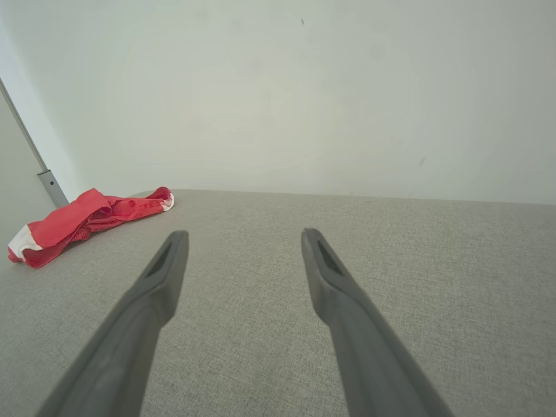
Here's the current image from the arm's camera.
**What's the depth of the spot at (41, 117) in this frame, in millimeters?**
906 mm

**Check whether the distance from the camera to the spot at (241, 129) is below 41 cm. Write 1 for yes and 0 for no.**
0

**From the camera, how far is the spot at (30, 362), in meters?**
0.220 m

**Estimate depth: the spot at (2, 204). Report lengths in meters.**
0.810 m

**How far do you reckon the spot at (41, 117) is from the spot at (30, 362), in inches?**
40.0 in

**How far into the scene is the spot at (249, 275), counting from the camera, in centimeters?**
26.5 cm

